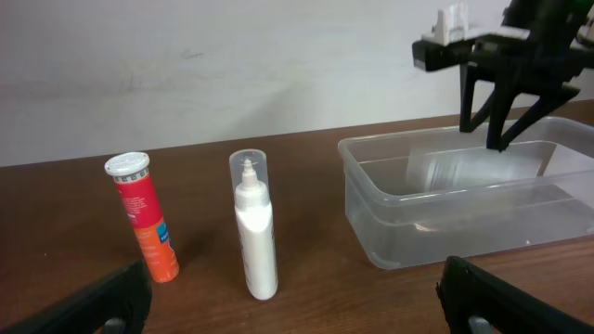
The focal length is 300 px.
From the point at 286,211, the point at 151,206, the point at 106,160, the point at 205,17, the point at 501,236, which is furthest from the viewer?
the point at 106,160

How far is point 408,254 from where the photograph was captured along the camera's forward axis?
30.3 cm

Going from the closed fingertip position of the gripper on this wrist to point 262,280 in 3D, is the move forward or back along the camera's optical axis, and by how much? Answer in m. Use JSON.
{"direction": "forward", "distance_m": 0.179}

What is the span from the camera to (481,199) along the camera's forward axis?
27.7 centimetres

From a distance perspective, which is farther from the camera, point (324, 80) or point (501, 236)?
point (324, 80)

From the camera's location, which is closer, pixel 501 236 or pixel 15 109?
pixel 501 236

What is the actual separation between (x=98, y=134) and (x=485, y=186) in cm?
62.8

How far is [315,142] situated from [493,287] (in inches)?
21.17

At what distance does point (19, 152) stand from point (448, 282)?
0.729m

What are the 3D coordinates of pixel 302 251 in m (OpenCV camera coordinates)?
(0.005, 0.096, 0.344)

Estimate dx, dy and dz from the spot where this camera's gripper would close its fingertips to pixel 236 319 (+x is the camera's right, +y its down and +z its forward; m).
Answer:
(-0.055, 0.105, 0.178)

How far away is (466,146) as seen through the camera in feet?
1.298

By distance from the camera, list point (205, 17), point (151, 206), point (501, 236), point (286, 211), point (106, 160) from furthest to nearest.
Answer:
point (106, 160)
point (205, 17)
point (286, 211)
point (501, 236)
point (151, 206)

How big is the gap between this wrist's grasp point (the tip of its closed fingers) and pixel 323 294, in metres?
0.219

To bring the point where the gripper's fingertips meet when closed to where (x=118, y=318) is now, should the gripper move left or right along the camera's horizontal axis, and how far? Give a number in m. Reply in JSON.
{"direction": "left", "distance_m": 0.047}

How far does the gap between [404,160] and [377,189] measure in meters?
0.138

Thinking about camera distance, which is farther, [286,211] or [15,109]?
[15,109]

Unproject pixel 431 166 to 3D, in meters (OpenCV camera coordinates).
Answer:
(0.178, -0.002, 0.400)

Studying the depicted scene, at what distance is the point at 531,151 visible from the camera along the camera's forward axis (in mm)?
417

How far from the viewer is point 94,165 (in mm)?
553

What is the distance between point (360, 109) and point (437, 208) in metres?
0.420

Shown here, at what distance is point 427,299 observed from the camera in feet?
0.931

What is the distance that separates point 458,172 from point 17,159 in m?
0.758

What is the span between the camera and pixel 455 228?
292 mm

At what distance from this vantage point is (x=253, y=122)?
0.620 meters

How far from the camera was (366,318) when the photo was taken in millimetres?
269

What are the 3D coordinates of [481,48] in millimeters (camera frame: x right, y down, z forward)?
(164, -106, 266)
